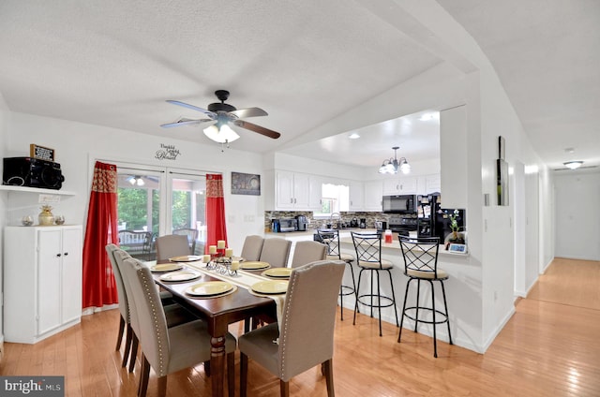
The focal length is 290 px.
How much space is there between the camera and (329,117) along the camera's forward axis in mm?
4016

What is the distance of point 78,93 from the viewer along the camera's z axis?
2928 mm

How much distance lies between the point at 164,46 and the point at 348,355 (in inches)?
121

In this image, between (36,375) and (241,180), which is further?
(241,180)

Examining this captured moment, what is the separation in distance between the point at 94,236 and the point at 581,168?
10.2 m

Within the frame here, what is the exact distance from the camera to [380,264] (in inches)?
122

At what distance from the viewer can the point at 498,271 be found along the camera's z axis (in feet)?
10.1

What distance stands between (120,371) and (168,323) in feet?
1.90

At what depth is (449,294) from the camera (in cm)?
284

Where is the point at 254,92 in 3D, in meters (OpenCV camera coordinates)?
(-0.50, -1.17, 3.20)

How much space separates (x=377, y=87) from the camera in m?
3.30

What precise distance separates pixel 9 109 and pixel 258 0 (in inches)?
120

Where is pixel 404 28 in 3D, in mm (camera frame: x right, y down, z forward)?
(720, -1171, 1996)

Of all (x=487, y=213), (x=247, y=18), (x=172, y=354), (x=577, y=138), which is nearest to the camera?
(x=172, y=354)

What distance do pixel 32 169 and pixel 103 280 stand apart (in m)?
1.53

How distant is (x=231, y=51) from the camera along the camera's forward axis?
8.15 ft

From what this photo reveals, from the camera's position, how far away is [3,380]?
2191 mm

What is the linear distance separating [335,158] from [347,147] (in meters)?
1.02

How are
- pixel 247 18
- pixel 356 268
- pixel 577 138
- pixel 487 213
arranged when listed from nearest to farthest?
1. pixel 247 18
2. pixel 487 213
3. pixel 356 268
4. pixel 577 138

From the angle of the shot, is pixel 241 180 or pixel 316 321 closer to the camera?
pixel 316 321

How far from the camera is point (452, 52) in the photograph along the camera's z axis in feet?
7.59

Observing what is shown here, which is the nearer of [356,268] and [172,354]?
[172,354]

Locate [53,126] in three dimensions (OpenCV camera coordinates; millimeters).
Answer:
(-2888, -842, 3402)
